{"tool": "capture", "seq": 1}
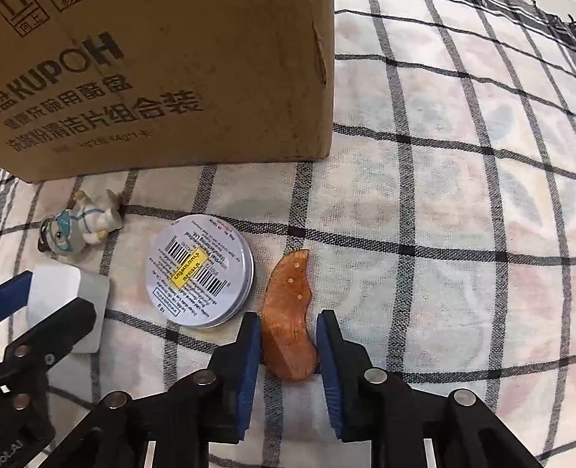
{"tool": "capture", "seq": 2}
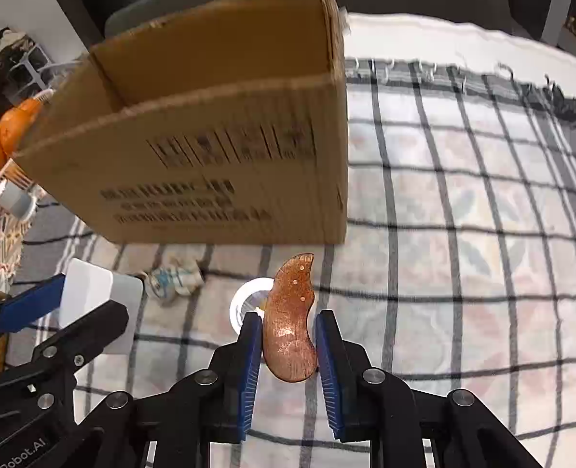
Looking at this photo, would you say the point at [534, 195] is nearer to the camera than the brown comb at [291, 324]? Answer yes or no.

No

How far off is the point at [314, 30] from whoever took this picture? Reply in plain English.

20.0 centimetres from the camera.

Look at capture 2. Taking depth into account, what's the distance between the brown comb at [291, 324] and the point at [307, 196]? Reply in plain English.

I'd say 7.8 centimetres.

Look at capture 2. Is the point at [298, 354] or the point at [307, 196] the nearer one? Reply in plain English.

The point at [298, 354], it seems.

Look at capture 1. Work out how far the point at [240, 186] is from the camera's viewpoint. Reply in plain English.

The camera is 14.7 centimetres from the point at [240, 186].

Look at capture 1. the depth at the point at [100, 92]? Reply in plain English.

Close to 8.6 centimetres.

